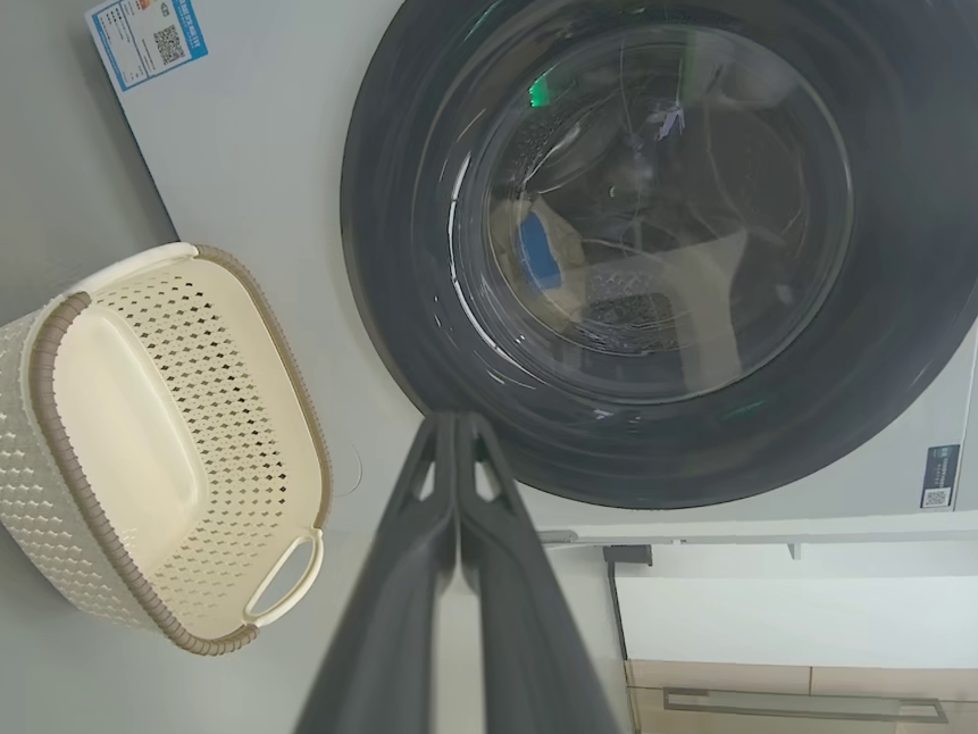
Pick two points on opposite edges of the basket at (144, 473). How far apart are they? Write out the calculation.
Actual span ≈ 23.9 cm
Opposite edges: (20, 545), (301, 383)
Apparent span = √((301 - 20)² + (545 - 383)²) = 324 px
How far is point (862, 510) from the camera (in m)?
0.450
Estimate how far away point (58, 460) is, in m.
0.276
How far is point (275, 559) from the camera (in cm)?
45.0
